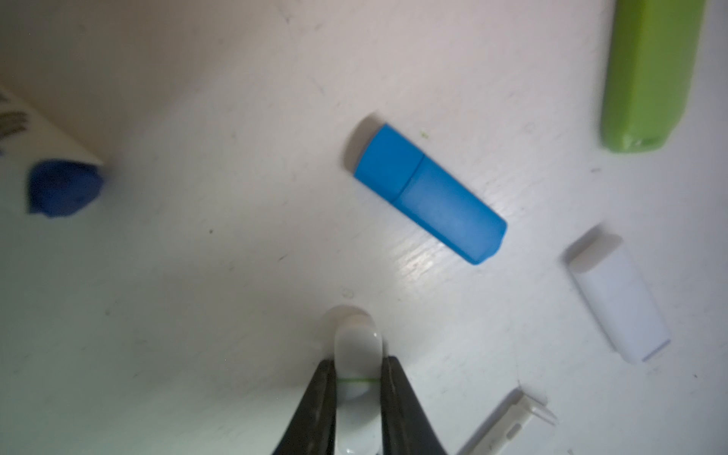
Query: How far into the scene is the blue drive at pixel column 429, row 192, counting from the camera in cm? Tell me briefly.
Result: It's 7.0 cm away.
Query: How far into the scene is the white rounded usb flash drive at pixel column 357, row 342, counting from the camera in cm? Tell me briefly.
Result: It's 8.6 cm away.
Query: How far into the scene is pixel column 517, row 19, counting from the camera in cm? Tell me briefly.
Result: It's 6.6 cm away.
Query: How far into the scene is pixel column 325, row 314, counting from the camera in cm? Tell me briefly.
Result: It's 8.7 cm away.
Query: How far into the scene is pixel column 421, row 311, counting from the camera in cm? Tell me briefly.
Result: It's 9.0 cm away.
